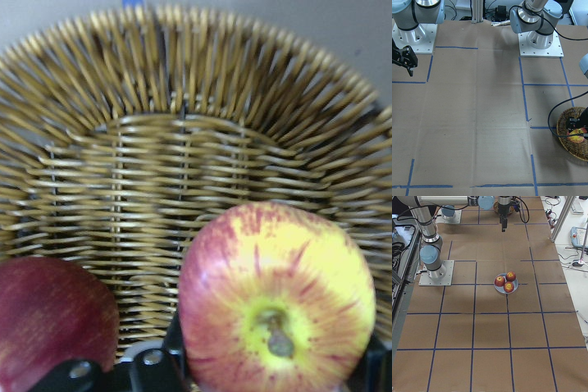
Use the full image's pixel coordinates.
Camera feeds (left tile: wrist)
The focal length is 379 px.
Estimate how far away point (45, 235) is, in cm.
20.2
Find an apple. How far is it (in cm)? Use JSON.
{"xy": [278, 294], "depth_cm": 10.7}
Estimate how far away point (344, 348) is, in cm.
11.3
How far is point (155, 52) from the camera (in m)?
0.167
